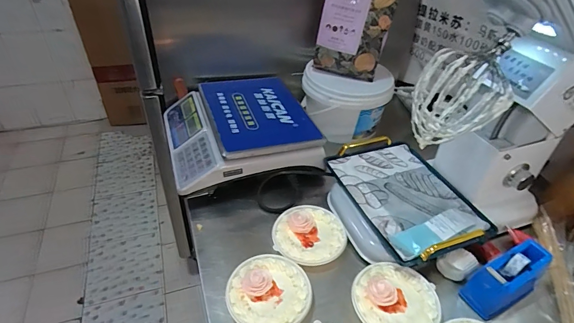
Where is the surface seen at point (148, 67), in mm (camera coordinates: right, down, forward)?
(-350, -239, 881)

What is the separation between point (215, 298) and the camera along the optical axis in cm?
57.8

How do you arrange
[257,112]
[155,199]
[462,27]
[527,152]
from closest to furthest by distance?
[527,152] → [257,112] → [462,27] → [155,199]

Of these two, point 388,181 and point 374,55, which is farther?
point 374,55

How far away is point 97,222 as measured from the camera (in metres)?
1.61

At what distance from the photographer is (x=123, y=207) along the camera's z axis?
1.69 metres

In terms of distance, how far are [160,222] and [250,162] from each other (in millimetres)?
1110

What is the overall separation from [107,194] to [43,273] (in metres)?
0.45

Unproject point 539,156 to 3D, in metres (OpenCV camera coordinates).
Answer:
(0.483, -0.010, 0.666)

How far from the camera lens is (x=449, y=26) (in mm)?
955

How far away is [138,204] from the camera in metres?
1.71

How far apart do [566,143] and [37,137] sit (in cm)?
235.4

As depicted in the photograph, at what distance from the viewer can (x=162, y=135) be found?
3.227ft

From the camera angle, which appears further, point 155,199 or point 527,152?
point 155,199

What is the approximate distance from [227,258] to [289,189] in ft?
0.72

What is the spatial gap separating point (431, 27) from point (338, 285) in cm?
78.8

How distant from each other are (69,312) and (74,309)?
0.02 m

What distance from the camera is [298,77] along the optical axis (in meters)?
0.98

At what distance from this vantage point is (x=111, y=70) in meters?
1.90

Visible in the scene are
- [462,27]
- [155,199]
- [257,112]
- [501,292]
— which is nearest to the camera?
[501,292]

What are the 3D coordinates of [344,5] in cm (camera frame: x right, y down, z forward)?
(13.2, -35.9, 80.1)

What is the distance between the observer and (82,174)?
72.08 inches

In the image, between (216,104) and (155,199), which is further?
(155,199)
